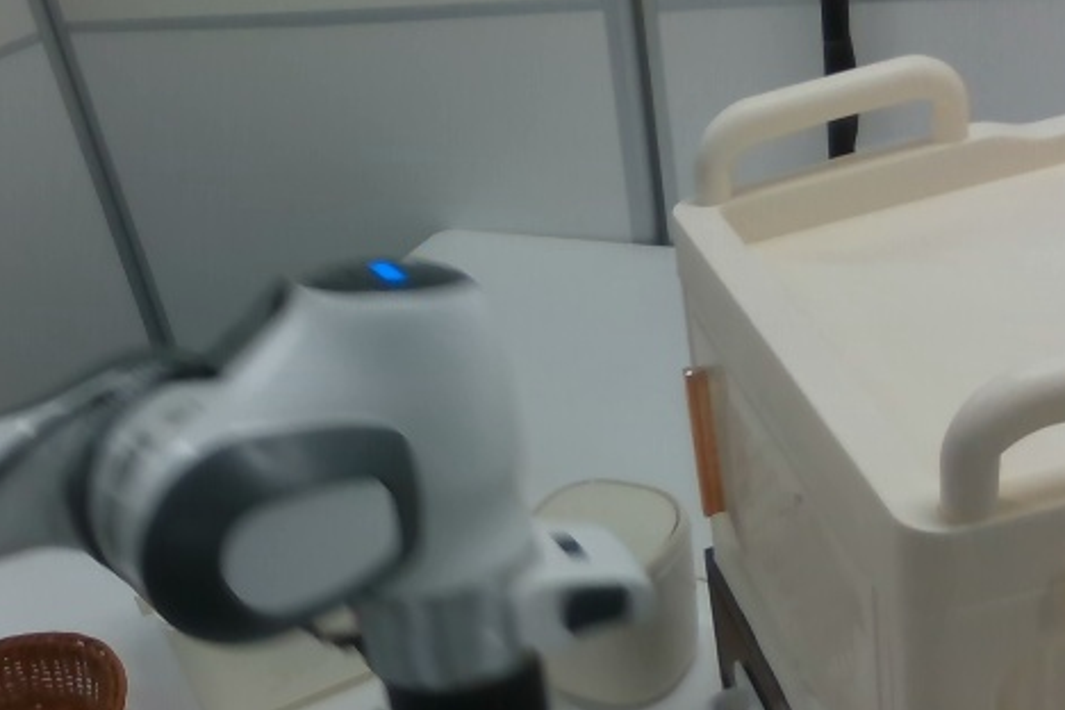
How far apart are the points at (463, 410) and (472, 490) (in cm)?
3.5
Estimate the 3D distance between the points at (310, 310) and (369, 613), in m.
0.136
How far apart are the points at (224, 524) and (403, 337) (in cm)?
10.0
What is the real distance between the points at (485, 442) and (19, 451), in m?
0.197
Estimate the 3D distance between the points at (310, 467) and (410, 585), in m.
0.088
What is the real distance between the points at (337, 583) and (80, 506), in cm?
11.5
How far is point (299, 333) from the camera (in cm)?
52.6
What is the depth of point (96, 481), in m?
0.541
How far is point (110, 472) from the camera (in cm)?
53.2
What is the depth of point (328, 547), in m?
0.517
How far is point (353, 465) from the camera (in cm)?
51.4
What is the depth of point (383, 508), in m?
0.525
